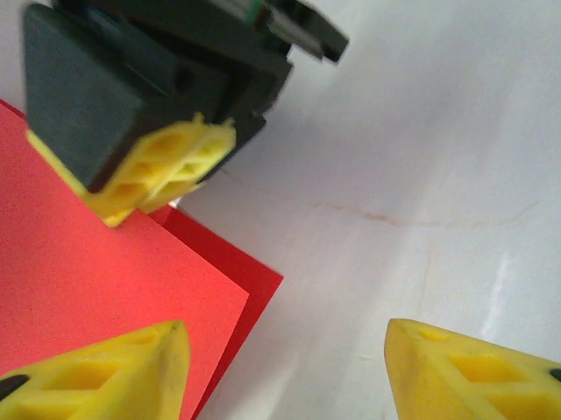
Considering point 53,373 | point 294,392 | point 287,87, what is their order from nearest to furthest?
1. point 53,373
2. point 294,392
3. point 287,87

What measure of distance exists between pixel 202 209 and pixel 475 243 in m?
0.123

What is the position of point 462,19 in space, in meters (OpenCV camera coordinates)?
(0.101, -0.106, 0.189)

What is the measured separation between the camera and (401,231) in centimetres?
15.3

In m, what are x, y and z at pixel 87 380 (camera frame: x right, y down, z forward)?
(-0.041, 0.036, 0.072)

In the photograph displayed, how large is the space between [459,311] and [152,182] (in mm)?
128

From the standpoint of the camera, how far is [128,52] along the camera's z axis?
8.4 cm

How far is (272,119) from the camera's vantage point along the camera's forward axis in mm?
178

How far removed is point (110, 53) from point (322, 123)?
0.109 metres

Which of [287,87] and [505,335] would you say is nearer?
[505,335]

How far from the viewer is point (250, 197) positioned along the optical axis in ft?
0.540

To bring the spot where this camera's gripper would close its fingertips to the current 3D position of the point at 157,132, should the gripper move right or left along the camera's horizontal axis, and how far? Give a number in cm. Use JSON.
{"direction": "left", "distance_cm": 3.3}

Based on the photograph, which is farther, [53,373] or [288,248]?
[288,248]

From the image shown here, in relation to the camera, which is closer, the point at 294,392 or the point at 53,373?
the point at 53,373

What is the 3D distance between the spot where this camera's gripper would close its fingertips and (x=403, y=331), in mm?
31

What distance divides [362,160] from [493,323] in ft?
0.290

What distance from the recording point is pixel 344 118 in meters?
0.175

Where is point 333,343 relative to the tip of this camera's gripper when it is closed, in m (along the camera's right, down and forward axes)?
(0.020, 0.020, 0.047)

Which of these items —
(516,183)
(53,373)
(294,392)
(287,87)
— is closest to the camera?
(53,373)

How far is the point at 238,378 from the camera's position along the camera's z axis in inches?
5.46

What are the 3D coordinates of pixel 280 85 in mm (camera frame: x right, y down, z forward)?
(0, -39, 107)

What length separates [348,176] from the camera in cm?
16.4

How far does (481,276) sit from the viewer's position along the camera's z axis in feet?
0.471

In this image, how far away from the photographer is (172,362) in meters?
0.082

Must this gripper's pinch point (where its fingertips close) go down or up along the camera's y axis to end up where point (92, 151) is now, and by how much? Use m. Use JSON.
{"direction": "up", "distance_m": 0.050}

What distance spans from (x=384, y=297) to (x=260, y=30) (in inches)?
4.41

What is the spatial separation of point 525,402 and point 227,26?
93 mm
